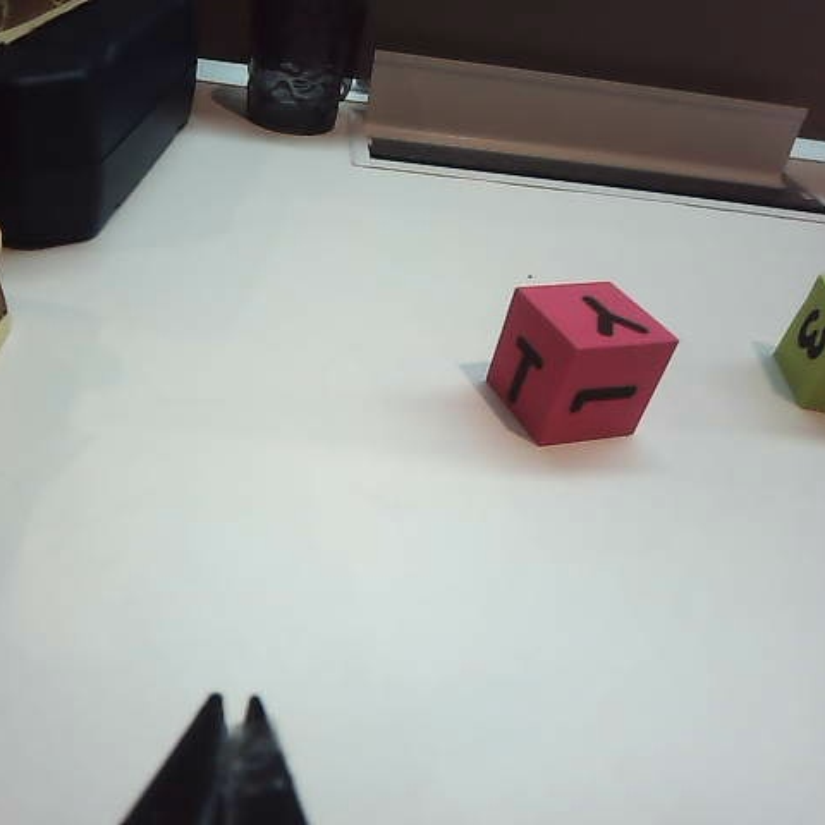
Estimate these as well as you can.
**Scanning this image left to right, as in English, would you reach the lime green block located at (812, 348) after or before the centre?
[a] before [b] after**
b

**Loading items starting from the right side of the image, is the lime green block located at (812, 348) loaded before or after the red block located at (581, 356)?
[a] after [b] before**
b

**If the red block located at (581, 356) were shoved to the right across the picture, would it head toward the edge or the middle?
[a] the middle [b] the edge**
b

